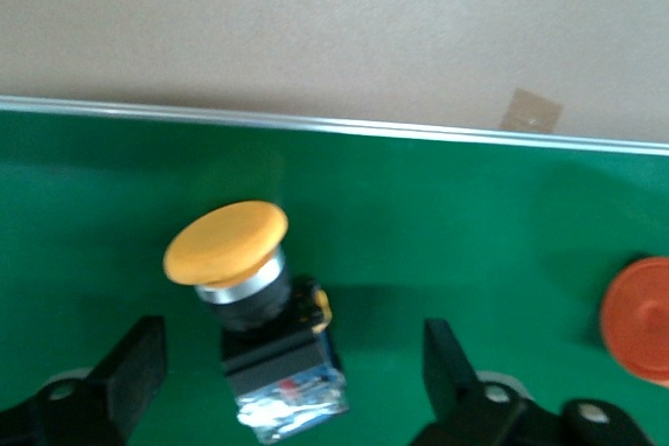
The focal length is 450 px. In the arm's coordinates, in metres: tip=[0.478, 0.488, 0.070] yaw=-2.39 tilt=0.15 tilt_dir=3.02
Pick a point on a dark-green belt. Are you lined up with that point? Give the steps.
Dark-green belt: pixel (68, 224)
Where the gripper would land: (298, 332)
Error right in the picture: about -0.077 m
Error up in the picture: about 0.042 m
Picture right, in the arm's axes = (cos(yaw), sin(yaw)) = (cos(-2.39), sin(-2.39)) = (-0.731, -0.683)
Picture up, in the arm's axes = (-sin(yaw), cos(yaw)) = (0.683, -0.731)
Move = error right * picture right + error up * picture up = -0.077 * (-0.731, -0.683) + 0.042 * (0.683, -0.731) = (0.085, 0.022) m
Goal = tip + move = (0.478, 0.488) + (0.085, 0.022) = (0.563, 0.510) m
Length of the move = sqrt(0.085^2 + 0.022^2) = 0.088 m
Lined up (within 0.02 m)? 0.088 >= 0.02, so no
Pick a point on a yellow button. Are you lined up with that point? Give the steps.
Yellow button: pixel (258, 325)
Where the gripper would land: (298, 332)
Error right in the picture: about -0.014 m
Error up in the picture: about 0.005 m
Picture right, in the arm's axes = (cos(yaw), sin(yaw)) = (cos(-2.39), sin(-2.39)) = (-0.731, -0.683)
Picture up, in the arm's axes = (-sin(yaw), cos(yaw)) = (0.683, -0.731)
Move = error right * picture right + error up * picture up = -0.014 * (-0.731, -0.683) + 0.005 * (0.683, -0.731) = (0.014, 0.006) m
Goal = tip + move = (0.478, 0.488) + (0.014, 0.006) = (0.492, 0.494) m
Length of the move = sqrt(0.014^2 + 0.006^2) = 0.015 m
Lined up (within 0.02 m)? 0.015 < 0.02, so yes
